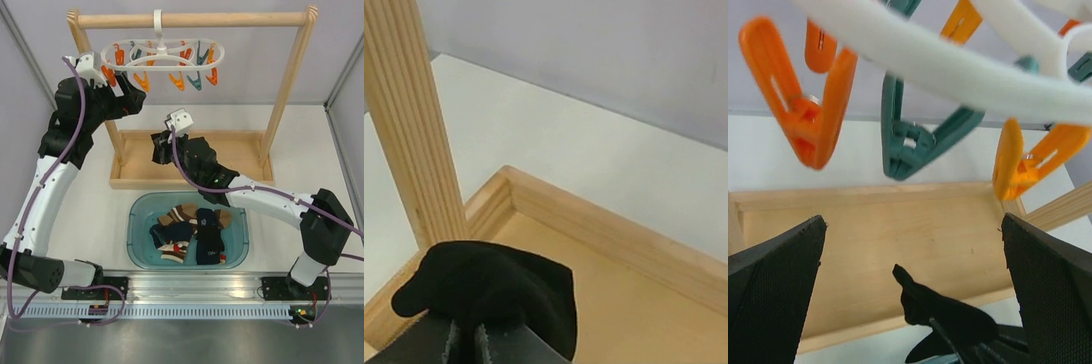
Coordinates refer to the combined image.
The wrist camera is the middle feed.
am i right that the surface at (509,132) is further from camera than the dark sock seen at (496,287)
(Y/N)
Y
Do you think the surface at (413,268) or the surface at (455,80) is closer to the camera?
the surface at (413,268)
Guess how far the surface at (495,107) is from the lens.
~655mm
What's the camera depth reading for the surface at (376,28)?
~262mm
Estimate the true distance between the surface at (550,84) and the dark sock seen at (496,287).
~608mm
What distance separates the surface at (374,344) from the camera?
~405mm
